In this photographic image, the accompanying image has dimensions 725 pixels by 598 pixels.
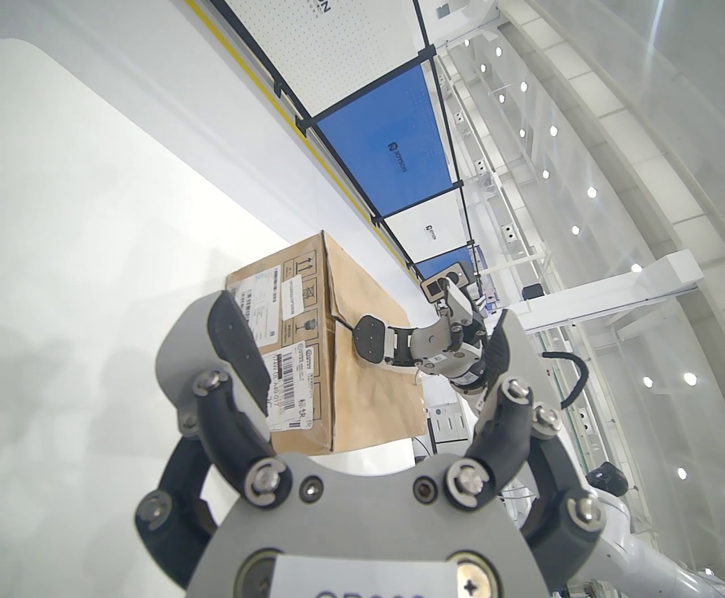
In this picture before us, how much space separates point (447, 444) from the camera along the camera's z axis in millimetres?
2755

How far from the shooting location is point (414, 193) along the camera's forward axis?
3035mm

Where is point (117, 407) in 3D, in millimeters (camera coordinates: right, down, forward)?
(-225, 97, 229)

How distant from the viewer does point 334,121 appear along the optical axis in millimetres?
2221

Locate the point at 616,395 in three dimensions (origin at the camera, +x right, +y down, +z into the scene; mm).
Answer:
(5575, 2156, 5729)

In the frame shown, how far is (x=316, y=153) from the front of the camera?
2355 millimetres

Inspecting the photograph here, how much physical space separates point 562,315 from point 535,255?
5.410ft

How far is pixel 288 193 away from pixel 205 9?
1.14m

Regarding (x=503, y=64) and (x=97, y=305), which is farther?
(x=503, y=64)

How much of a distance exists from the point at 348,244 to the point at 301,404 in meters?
2.33

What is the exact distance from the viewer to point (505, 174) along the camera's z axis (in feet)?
22.52

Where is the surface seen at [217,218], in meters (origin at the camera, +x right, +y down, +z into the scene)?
(-0.222, -0.121, 0.393)

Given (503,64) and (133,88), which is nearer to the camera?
(133,88)

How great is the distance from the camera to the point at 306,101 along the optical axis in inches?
80.81

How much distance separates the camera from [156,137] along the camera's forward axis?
992mm

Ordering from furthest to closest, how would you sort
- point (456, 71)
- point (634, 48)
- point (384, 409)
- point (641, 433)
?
point (456, 71), point (641, 433), point (634, 48), point (384, 409)

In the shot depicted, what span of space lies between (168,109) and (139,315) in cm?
129.1

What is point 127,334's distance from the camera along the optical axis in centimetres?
25.2

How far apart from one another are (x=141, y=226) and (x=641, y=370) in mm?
8216

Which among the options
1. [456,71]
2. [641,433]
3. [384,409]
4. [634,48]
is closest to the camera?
[384,409]

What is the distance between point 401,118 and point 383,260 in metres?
1.56

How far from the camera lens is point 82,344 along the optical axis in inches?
8.59
